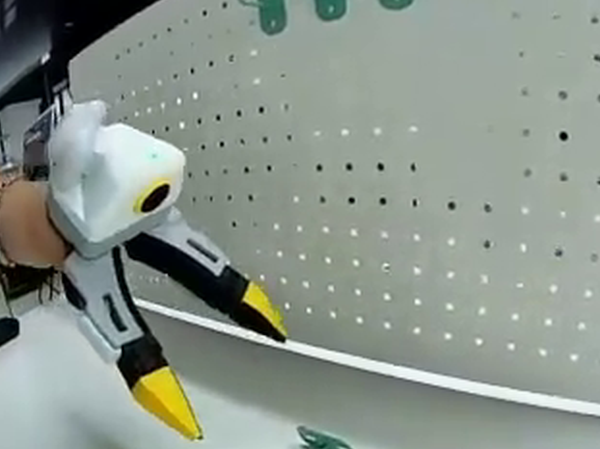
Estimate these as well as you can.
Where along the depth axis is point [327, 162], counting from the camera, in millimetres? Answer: around 316 mm
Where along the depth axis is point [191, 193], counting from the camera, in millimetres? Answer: around 413 mm
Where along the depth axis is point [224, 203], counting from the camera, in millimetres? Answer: around 390 mm
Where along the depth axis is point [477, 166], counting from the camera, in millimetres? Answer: around 252 mm
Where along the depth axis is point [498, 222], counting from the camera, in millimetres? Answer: around 253 mm
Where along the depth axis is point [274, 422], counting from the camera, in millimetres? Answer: around 291 mm
